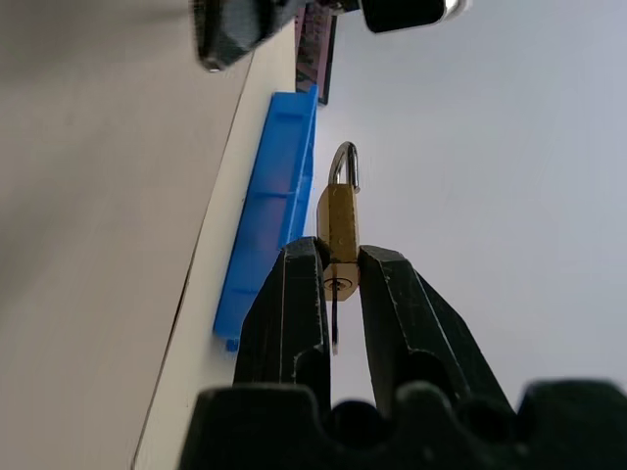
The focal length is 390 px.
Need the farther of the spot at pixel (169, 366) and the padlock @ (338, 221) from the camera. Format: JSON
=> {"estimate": "spot at pixel (169, 366)"}
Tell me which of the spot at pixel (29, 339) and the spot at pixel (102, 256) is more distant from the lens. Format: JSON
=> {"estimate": "spot at pixel (102, 256)"}
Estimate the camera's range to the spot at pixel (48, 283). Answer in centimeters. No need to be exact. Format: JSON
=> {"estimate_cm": 15}
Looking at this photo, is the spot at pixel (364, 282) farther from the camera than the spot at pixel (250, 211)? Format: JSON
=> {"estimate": false}
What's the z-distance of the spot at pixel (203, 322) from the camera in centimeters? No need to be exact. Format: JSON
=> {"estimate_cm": 35}
